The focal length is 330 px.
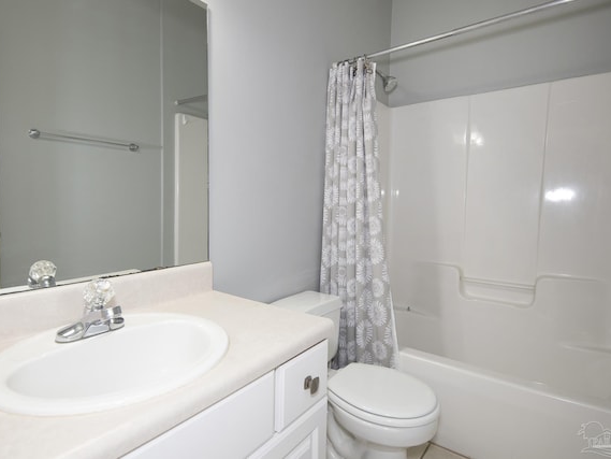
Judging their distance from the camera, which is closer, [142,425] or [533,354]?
[142,425]

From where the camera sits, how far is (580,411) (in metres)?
1.22

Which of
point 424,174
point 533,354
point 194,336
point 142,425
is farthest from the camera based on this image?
point 424,174

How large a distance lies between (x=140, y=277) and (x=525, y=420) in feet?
5.01

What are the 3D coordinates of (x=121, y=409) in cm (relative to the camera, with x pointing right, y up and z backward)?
(-29, -29, -52)

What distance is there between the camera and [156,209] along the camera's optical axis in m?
1.15

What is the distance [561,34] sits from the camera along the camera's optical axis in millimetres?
2016

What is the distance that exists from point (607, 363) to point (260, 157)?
207 centimetres

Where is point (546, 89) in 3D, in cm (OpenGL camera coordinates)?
(140, 81, -198)

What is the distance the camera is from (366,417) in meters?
1.17

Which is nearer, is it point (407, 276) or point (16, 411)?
point (16, 411)

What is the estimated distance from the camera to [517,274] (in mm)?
2081

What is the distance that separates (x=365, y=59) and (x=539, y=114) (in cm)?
111

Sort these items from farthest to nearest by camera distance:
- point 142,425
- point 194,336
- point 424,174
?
1. point 424,174
2. point 194,336
3. point 142,425

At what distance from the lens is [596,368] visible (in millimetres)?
1805

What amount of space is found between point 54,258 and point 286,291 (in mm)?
1020

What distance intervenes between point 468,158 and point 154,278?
2044 mm

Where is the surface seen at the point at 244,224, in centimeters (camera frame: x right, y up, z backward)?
(-27, 2, -142)

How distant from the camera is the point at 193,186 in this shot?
48.5 inches

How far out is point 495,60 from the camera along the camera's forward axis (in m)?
2.19

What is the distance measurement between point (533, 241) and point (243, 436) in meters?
2.04

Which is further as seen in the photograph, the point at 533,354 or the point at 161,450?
the point at 533,354

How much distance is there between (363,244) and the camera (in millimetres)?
1744
